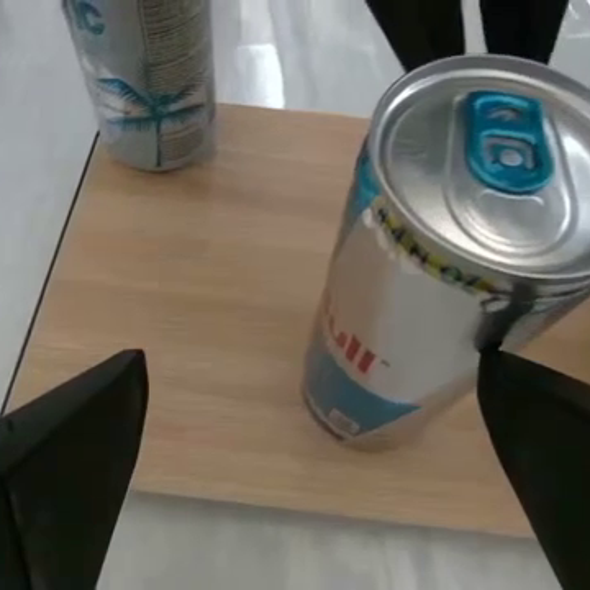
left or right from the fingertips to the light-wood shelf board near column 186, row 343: Left
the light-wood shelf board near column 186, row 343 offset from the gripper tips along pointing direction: 104 mm
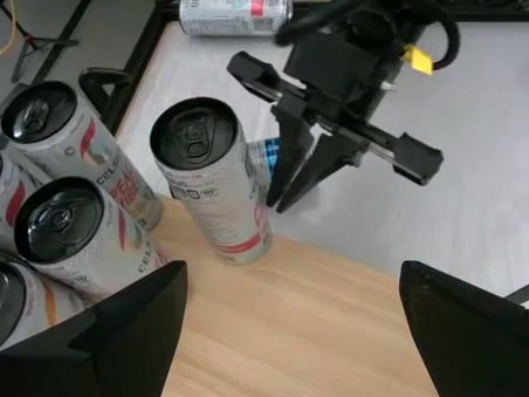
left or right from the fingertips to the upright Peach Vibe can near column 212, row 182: Left
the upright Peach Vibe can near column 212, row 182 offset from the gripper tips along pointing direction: 120 mm
